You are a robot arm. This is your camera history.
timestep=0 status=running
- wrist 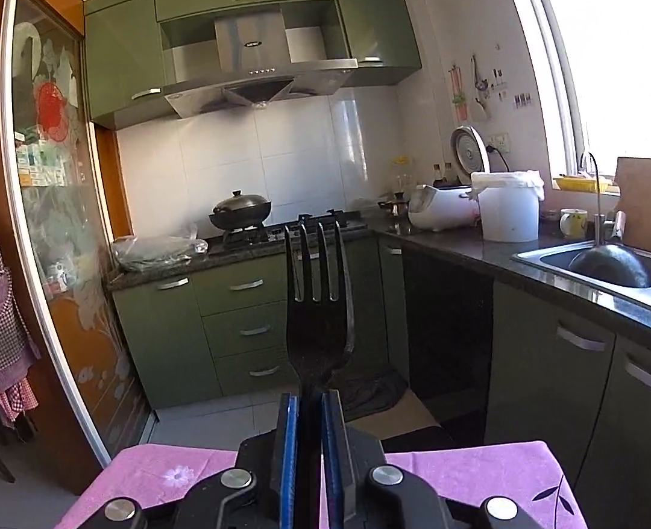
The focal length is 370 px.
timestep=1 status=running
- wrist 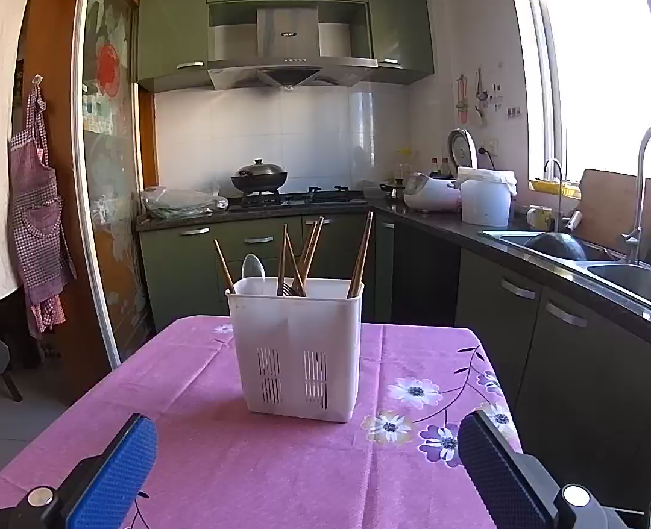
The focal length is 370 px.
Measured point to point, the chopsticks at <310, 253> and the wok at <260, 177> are 1.69 m apart.
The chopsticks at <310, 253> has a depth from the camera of 0.42 m.
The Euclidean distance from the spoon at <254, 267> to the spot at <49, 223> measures 1.21 m.
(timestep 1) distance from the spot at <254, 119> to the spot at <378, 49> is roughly 0.91 m
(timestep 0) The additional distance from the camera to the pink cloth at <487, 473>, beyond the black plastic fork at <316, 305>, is 0.20 m.
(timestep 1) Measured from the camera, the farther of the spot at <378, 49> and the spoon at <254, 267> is the spot at <378, 49>.
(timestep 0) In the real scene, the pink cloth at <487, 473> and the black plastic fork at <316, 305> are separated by 0.34 m, point to point.
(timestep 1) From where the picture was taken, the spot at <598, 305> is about 0.58 m away.
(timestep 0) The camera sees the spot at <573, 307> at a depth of 0.59 m.
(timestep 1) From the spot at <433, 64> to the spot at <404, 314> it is 1.57 m.
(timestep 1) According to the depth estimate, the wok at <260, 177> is 2.00 m from the camera.
